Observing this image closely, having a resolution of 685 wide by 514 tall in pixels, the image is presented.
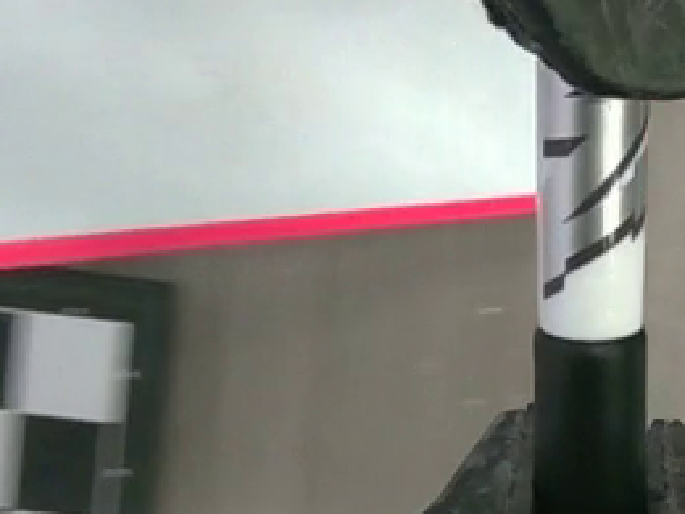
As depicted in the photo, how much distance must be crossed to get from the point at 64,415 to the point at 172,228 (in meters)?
0.17

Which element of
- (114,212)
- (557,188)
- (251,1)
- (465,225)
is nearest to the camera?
(557,188)

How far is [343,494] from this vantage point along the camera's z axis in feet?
1.43

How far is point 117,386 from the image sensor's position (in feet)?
1.41

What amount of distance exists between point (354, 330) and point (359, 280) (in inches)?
0.74

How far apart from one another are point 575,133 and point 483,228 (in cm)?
32.6

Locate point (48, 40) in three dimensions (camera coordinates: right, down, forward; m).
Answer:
(-0.064, -0.049, 0.281)

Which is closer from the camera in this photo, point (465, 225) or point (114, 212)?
point (114, 212)

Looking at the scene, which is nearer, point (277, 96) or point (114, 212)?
point (114, 212)

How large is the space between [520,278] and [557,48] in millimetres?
336

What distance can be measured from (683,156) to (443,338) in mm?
112

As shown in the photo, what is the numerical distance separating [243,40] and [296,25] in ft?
0.06

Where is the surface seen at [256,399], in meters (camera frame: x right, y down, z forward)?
(-0.029, 0.053, 0.441)

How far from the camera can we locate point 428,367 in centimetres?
42.8

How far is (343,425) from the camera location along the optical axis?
434 mm

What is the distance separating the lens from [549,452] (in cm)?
10.7

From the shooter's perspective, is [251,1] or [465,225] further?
[465,225]

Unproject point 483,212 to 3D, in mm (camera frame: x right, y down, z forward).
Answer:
(44, -14, 349)

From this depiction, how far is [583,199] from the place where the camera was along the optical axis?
0.10 metres

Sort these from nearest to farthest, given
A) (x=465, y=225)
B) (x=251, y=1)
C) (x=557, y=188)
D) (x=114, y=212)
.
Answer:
(x=557, y=188)
(x=114, y=212)
(x=251, y=1)
(x=465, y=225)

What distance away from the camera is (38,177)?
27.5 cm

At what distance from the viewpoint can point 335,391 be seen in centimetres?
43.5

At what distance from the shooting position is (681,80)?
0.09m
